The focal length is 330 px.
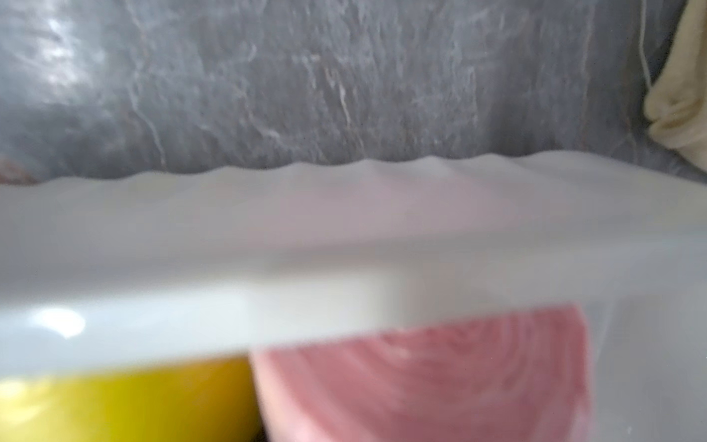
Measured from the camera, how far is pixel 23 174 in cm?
8.2

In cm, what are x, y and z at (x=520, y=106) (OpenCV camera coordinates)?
(4.4, -2.8, 8.2)

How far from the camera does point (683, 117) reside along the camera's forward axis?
0.081 m

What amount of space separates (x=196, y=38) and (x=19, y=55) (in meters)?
0.033

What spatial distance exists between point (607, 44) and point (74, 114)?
4.94 inches

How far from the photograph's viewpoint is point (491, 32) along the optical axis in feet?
0.244

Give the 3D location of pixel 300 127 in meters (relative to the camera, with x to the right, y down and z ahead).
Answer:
(-0.012, -0.021, 0.081)

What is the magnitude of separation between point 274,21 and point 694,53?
0.105 meters

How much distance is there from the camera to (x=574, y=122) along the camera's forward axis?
84 millimetres

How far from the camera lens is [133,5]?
7.0cm

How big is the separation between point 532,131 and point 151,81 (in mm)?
92

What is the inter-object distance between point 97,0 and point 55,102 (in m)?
0.022

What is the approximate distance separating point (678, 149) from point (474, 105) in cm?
6.4

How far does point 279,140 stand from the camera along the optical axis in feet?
0.270

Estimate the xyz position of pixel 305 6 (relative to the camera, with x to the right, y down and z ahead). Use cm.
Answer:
(-1.0, -4.3, 7.1)

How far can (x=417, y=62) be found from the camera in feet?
0.251

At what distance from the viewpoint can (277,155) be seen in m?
0.084

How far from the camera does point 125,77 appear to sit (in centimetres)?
7.5
